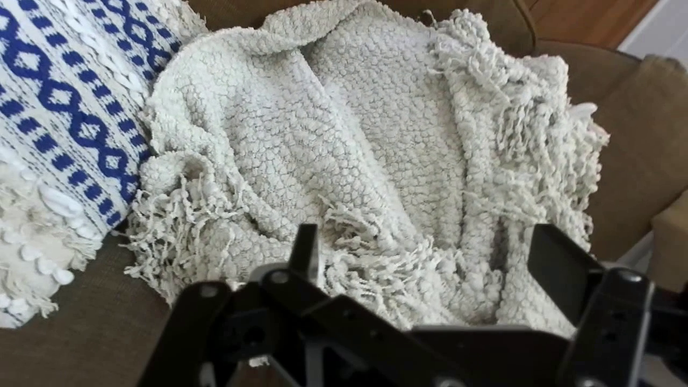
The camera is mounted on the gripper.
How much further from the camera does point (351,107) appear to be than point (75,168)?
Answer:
13.4cm
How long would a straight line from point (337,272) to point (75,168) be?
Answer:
29.3cm
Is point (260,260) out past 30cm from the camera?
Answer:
Yep
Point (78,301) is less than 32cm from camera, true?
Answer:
Nope
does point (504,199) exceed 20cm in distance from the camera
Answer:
Yep
